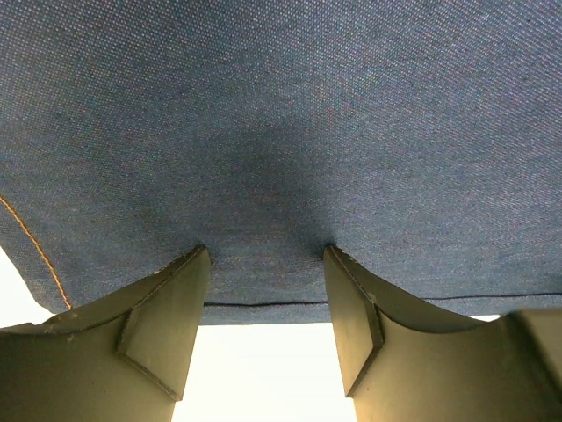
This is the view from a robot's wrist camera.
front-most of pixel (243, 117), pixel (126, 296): Pixel (126, 296)
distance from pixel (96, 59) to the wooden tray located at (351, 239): Not in frame
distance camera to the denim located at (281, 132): 114 mm
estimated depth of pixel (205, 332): 189 mm
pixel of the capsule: No capsule visible
